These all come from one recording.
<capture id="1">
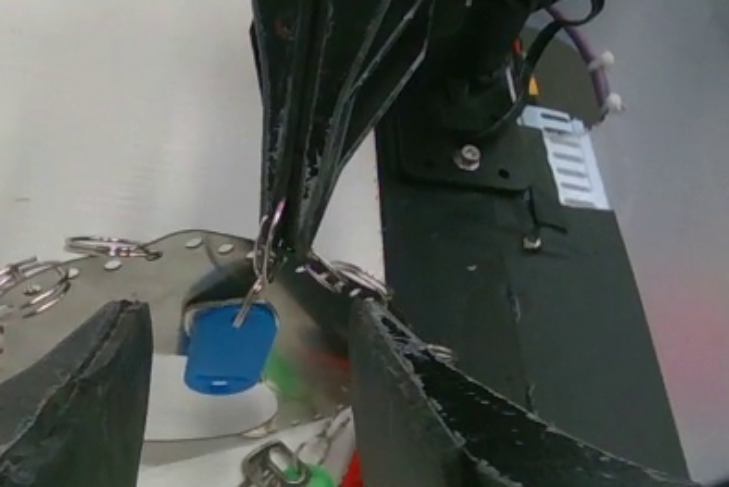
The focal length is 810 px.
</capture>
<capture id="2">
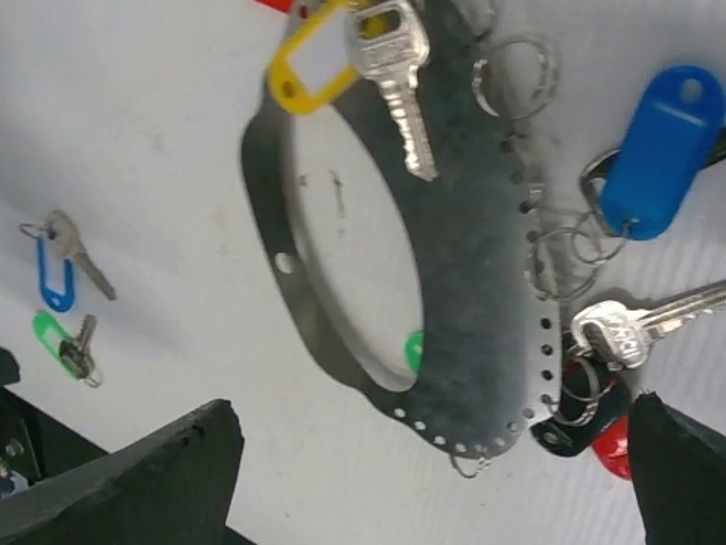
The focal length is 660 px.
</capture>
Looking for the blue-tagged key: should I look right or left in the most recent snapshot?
right
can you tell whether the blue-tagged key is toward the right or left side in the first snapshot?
left
